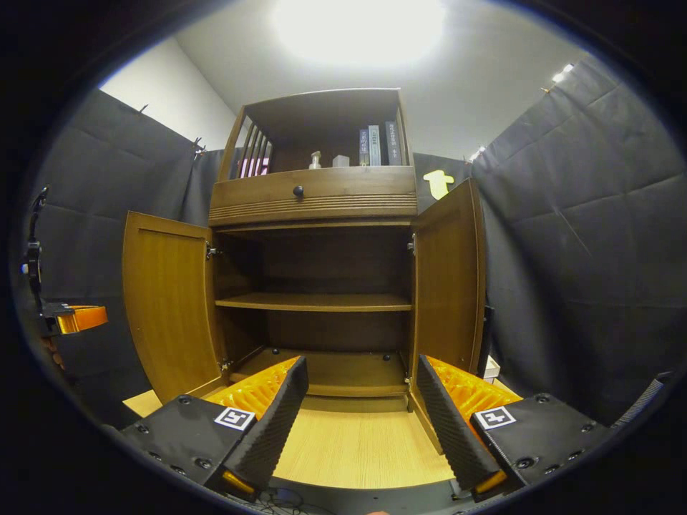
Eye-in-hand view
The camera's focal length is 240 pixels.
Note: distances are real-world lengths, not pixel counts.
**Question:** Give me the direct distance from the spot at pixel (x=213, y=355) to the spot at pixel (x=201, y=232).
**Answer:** Approx. 39.2 centimetres

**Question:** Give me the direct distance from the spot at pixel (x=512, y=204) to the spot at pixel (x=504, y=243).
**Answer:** Approx. 23.9 centimetres

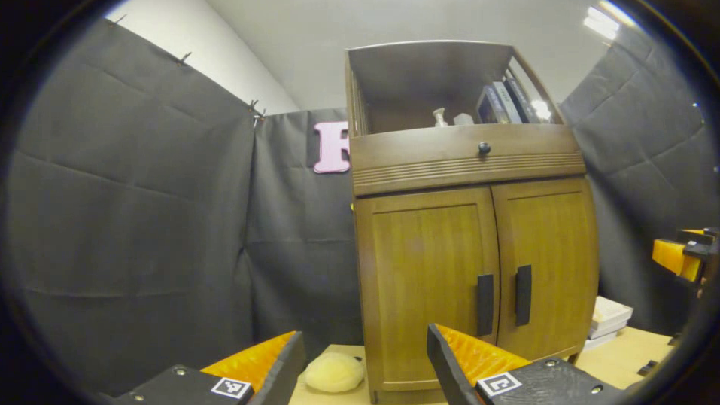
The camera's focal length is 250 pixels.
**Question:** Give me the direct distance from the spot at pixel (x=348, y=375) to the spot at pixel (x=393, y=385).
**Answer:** Approx. 15.3 centimetres

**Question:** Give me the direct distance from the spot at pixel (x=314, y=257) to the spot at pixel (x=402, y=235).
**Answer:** Approx. 65.6 centimetres

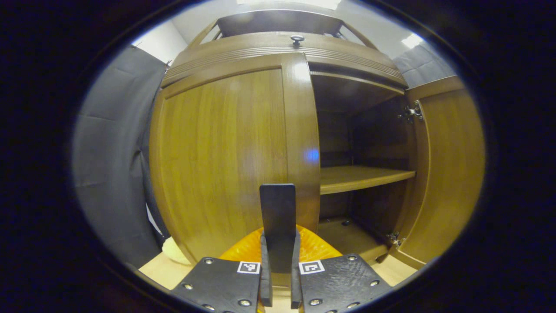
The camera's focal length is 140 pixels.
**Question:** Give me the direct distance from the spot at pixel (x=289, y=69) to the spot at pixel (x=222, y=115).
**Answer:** Approx. 11.0 centimetres

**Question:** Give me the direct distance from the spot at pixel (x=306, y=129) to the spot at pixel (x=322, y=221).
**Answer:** Approx. 58.1 centimetres

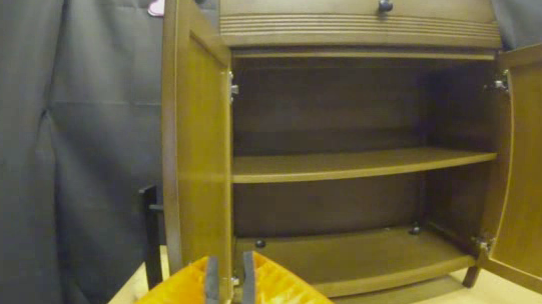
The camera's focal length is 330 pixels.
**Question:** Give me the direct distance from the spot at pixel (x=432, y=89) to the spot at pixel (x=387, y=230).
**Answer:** Approx. 49.7 centimetres

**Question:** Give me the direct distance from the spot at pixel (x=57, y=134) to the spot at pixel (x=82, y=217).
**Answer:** Approx. 34.4 centimetres

